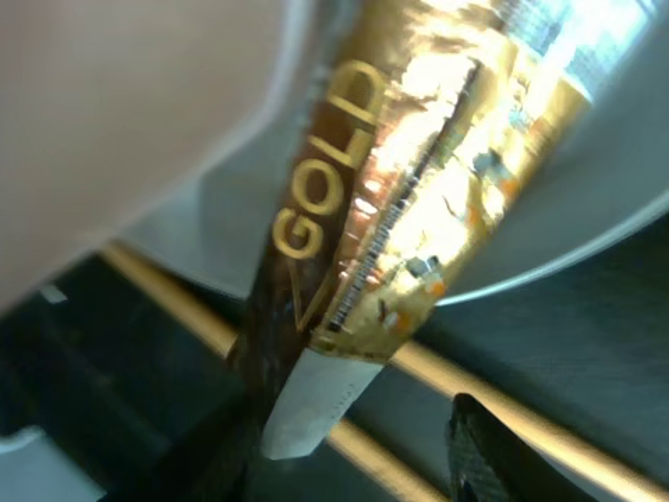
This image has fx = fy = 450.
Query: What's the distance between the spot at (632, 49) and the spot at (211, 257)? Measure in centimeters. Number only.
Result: 10.2
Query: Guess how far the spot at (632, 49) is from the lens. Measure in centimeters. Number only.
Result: 8.6
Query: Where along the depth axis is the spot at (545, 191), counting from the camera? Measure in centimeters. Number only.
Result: 9.6
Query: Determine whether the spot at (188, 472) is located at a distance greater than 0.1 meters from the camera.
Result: no
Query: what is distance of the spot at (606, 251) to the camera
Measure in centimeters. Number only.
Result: 10.3
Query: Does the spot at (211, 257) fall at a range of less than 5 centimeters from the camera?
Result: no
